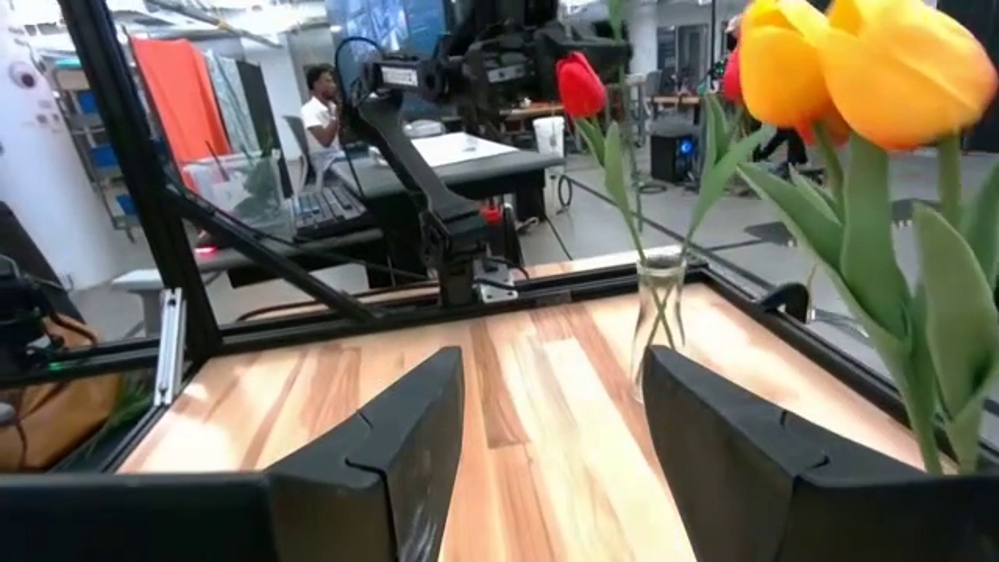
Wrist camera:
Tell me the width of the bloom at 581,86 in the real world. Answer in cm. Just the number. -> 3.1
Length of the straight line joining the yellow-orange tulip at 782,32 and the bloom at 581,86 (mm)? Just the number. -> 262
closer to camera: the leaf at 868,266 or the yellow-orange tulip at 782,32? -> yellow-orange tulip
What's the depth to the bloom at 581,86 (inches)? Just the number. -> 15.6
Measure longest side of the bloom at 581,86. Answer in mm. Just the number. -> 47
